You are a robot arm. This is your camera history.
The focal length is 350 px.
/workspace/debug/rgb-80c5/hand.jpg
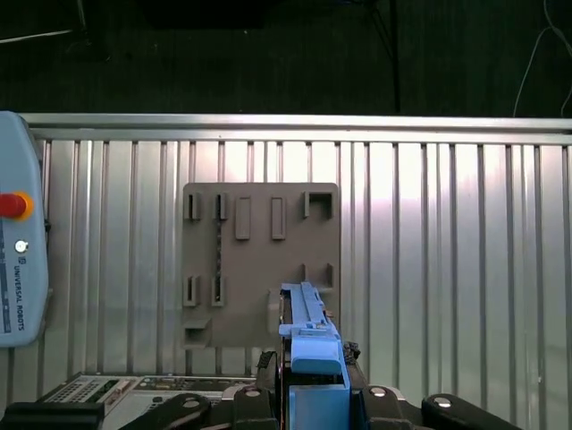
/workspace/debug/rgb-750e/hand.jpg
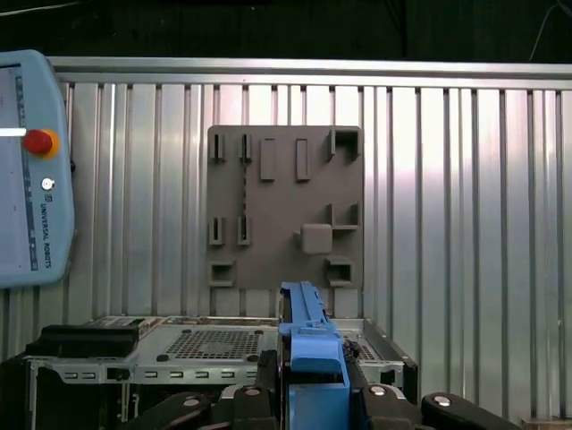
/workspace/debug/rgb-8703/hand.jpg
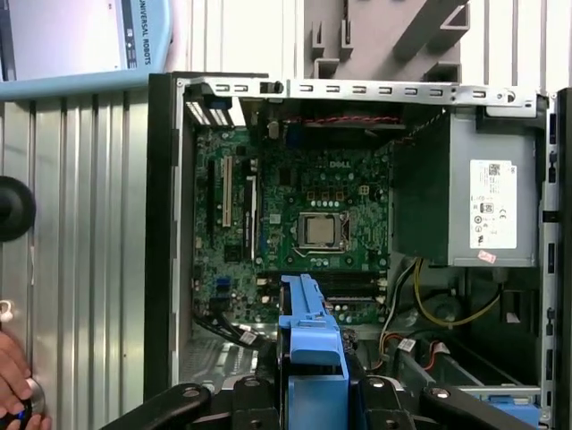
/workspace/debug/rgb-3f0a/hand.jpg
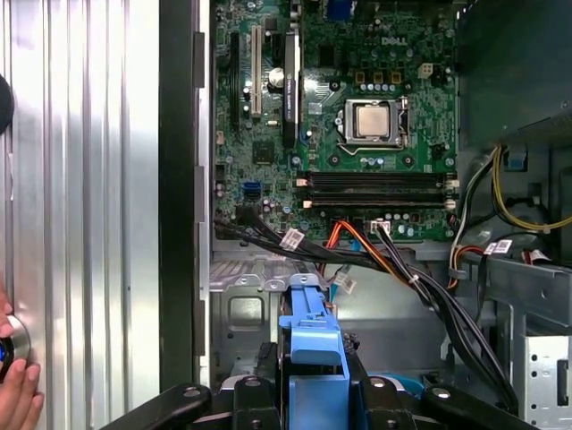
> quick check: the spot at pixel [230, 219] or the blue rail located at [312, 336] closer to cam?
the blue rail located at [312, 336]
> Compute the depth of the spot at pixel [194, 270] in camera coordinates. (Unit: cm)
19.6cm
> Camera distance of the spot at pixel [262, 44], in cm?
34.9cm
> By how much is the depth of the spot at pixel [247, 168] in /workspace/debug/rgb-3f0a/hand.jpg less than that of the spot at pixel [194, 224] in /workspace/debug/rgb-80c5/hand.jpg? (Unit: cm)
11.6cm
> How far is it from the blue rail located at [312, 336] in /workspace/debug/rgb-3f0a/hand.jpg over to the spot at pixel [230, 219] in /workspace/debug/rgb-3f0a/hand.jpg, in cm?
23.4cm
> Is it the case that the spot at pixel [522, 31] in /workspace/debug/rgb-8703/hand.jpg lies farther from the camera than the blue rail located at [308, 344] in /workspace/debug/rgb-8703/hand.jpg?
yes
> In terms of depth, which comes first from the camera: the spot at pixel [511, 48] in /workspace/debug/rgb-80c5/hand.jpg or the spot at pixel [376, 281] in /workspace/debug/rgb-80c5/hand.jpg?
the spot at pixel [376, 281] in /workspace/debug/rgb-80c5/hand.jpg
